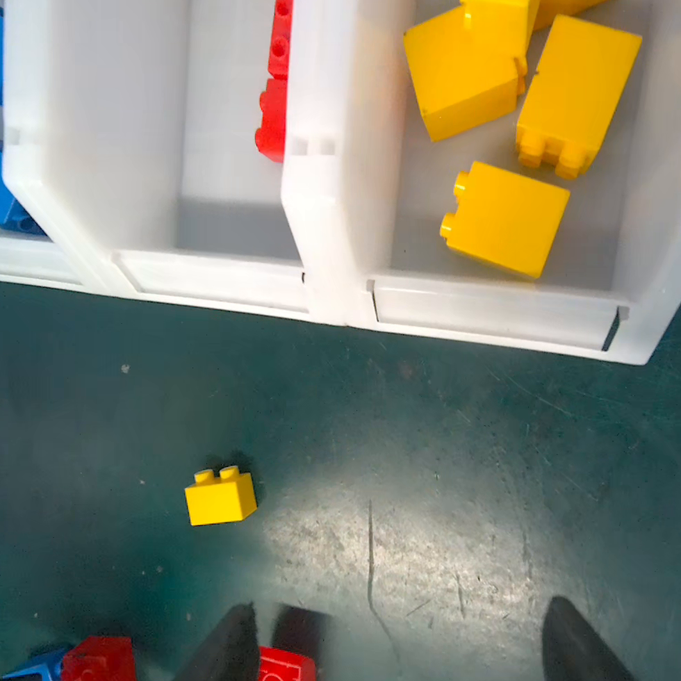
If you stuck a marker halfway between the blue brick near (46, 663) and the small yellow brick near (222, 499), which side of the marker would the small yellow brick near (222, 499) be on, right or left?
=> Right.
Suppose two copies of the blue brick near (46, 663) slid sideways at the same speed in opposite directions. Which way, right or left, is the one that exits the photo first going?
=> Left.
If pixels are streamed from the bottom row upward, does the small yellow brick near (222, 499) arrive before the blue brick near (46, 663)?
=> No.
